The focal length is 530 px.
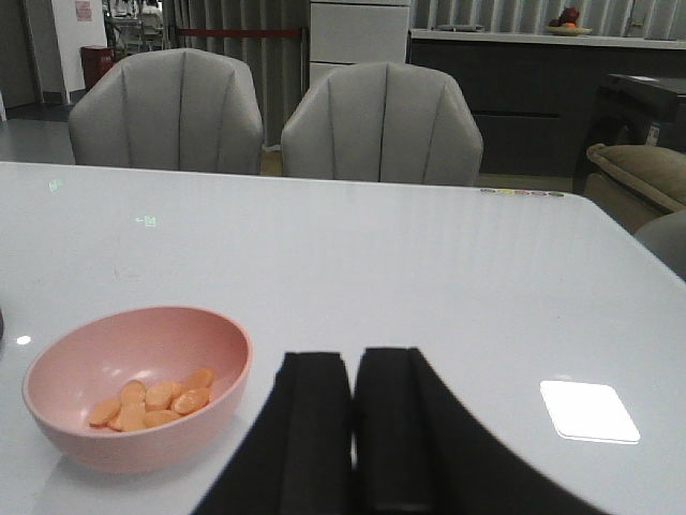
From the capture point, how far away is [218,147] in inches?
52.99

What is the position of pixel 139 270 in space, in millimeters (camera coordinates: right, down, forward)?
(-218, 28, 578)

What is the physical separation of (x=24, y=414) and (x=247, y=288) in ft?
0.75

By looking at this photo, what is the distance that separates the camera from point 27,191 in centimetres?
80.3

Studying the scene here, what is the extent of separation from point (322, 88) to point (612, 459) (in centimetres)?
108.8

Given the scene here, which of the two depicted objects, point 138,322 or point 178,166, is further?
point 178,166

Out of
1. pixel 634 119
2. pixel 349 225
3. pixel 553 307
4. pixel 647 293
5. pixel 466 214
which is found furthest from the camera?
pixel 634 119

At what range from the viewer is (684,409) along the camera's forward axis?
403 millimetres

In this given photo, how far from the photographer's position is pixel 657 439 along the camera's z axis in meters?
0.37

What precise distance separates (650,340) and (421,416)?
48.2cm

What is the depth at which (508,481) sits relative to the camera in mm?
74

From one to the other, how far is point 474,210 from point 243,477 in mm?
752

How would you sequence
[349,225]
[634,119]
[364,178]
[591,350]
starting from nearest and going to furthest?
[591,350] → [349,225] → [364,178] → [634,119]

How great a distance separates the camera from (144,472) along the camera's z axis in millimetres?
328

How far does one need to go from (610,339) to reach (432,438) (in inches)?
18.43

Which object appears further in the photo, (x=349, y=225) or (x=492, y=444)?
(x=349, y=225)

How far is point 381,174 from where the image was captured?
4.377ft

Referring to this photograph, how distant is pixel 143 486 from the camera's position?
1.044ft

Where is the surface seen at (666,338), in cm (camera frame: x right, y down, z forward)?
(30.3, 8.7, 49.5)

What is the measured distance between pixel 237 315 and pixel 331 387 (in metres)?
0.41

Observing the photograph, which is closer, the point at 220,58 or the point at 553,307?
the point at 553,307

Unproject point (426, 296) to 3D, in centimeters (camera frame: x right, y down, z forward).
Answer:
(8.9, 5.3, 54.7)

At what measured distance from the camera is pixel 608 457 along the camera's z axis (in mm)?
355
